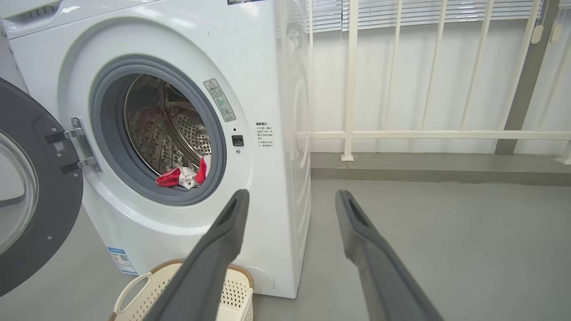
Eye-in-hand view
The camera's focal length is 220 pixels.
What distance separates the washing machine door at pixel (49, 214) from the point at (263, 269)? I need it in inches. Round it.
20 in
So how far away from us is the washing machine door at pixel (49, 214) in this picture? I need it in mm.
473 mm
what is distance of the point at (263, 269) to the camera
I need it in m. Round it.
0.58 m
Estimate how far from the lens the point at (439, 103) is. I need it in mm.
1234 mm
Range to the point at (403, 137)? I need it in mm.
1298 mm
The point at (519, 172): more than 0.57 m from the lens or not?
yes
